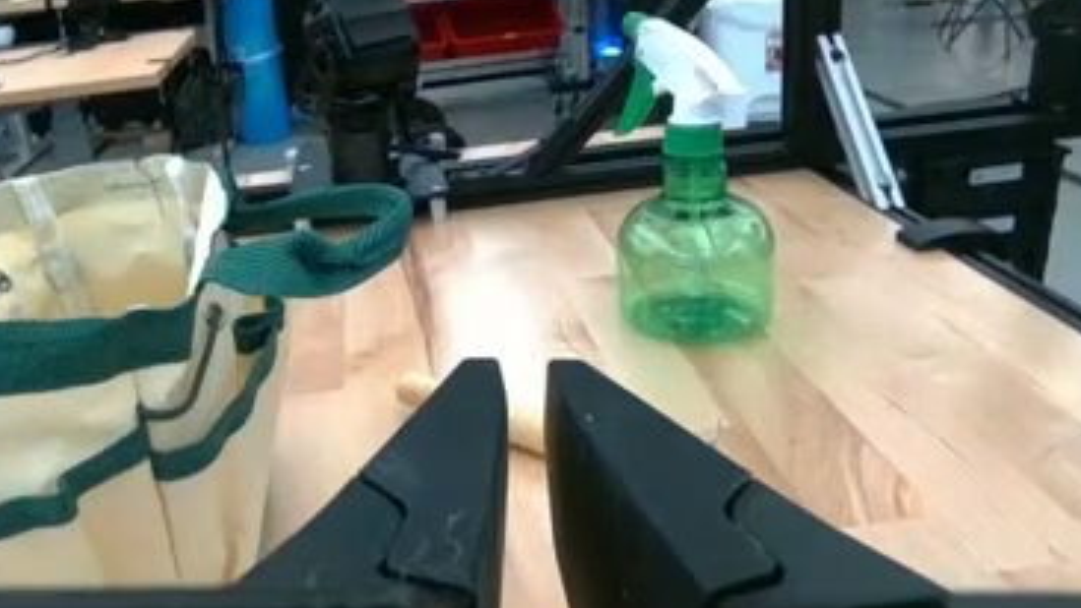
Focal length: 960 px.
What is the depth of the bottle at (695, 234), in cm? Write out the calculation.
True span ≈ 16.1 cm
Edge pixels: (695, 39), (695, 343)
Apparent span = 343 - 39 = 304 px
Distance from the camera = focal length * true span / apparent span = 960 * 16.1 / 304 = 50.8 cm
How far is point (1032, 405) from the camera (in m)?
0.431
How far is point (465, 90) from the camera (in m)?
4.561
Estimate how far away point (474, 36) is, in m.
4.585
